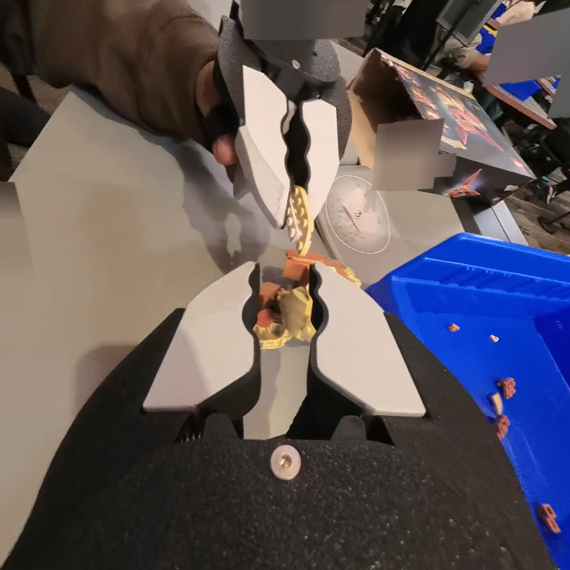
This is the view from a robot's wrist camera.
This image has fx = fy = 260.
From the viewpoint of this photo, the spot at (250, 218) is 28cm away.
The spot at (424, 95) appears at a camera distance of 44cm.
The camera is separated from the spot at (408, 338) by 8cm.
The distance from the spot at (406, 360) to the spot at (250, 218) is 23cm.
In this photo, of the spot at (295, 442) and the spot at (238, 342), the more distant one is the spot at (238, 342).
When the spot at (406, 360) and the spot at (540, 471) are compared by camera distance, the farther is the spot at (540, 471).
